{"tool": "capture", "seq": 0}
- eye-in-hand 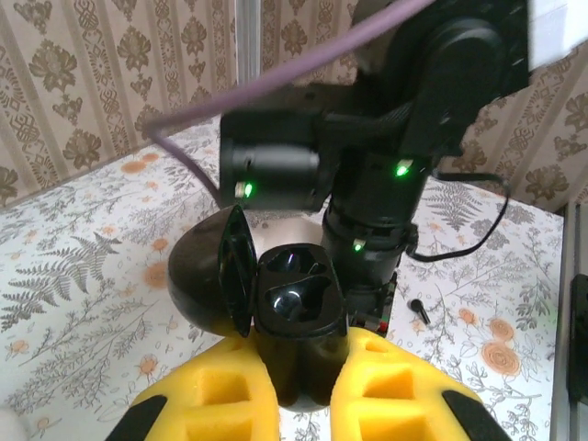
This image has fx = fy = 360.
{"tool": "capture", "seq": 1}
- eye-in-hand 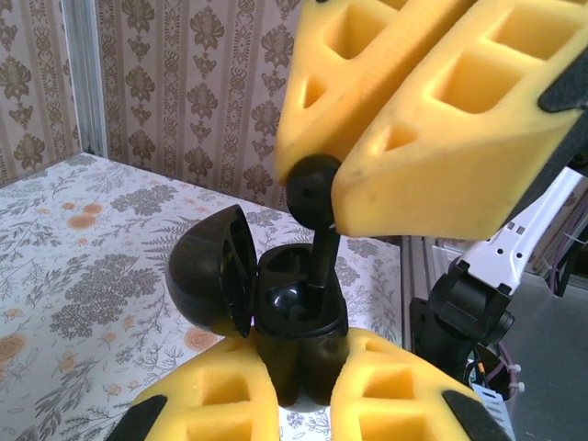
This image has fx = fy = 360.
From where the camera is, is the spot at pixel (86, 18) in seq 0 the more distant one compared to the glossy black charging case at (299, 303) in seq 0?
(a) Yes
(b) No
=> (a) Yes
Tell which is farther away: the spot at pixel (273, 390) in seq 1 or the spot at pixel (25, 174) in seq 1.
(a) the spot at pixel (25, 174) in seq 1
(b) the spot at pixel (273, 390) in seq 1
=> (a) the spot at pixel (25, 174) in seq 1
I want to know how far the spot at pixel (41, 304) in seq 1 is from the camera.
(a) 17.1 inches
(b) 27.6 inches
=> (a) 17.1 inches
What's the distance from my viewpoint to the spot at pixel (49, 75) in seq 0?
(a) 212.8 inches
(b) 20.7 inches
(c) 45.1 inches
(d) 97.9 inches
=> (b) 20.7 inches
